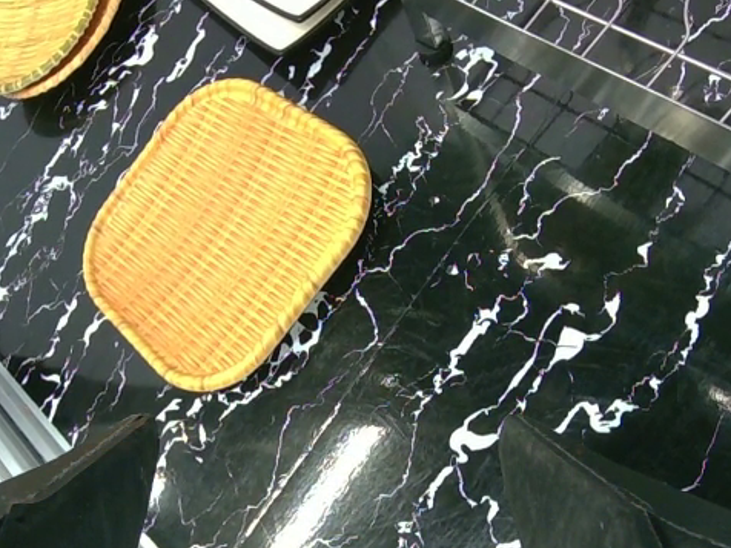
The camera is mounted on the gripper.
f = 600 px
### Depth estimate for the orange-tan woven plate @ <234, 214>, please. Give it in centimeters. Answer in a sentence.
Along the camera's viewing axis, the orange-tan woven plate @ <234, 214> is 43 centimeters out.

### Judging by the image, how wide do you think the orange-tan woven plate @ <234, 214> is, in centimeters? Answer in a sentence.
The breadth of the orange-tan woven plate @ <234, 214> is about 20 centimeters.

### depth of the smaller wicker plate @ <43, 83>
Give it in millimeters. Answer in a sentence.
Seen from the camera, the smaller wicker plate @ <43, 83> lies at a depth of 532 millimeters.

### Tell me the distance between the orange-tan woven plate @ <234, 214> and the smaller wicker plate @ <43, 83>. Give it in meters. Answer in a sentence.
The estimated distance from the smaller wicker plate @ <43, 83> to the orange-tan woven plate @ <234, 214> is 0.26 meters.

